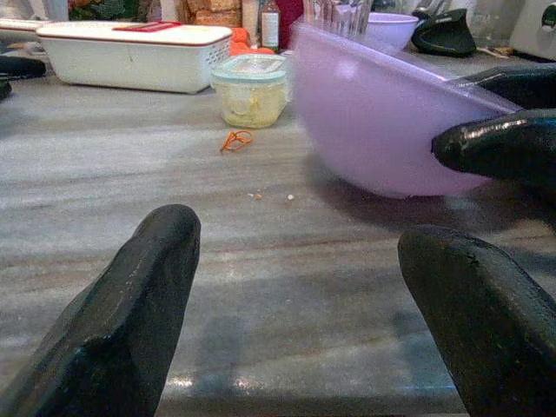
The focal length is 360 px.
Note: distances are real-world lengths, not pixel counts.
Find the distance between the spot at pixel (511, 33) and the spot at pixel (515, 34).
0.054 metres
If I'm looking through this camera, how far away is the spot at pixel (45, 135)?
0.284 metres
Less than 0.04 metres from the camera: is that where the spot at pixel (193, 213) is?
no
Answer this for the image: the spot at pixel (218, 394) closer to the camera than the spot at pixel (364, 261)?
yes
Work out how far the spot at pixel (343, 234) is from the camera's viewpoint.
0.181 metres
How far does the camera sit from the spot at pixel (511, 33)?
0.667 metres
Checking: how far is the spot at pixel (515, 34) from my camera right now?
0.624 metres
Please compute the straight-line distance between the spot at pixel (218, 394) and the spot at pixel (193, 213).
0.062 metres
